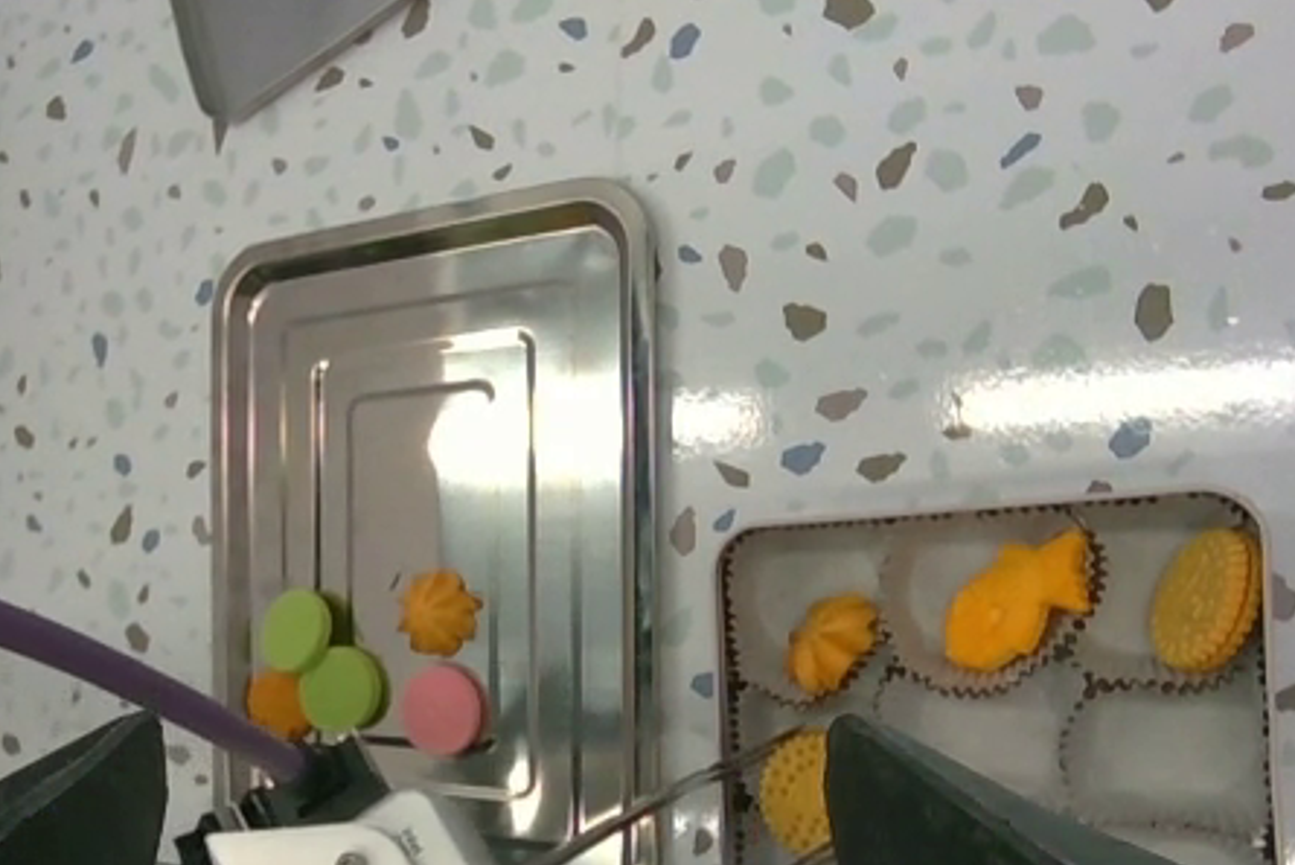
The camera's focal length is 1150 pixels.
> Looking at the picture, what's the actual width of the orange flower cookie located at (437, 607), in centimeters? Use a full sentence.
To fit around the orange flower cookie located at (437, 607), the fingers should spread 3.6 centimeters.
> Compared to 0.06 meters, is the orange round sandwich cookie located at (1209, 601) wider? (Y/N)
N
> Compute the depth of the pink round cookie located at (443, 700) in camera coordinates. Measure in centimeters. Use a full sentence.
In camera coordinates, the pink round cookie located at (443, 700) has a depth of 55.5 centimeters.
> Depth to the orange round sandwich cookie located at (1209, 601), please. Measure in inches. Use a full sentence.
The estimated depth of the orange round sandwich cookie located at (1209, 601) from the camera is 14.5 inches.
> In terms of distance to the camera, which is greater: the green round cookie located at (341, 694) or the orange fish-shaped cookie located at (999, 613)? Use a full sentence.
Of the green round cookie located at (341, 694) and the orange fish-shaped cookie located at (999, 613), the camera is farther from the green round cookie.
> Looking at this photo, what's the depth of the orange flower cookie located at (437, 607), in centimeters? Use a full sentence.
From the lens, the orange flower cookie located at (437, 607) is about 55.2 centimeters away.
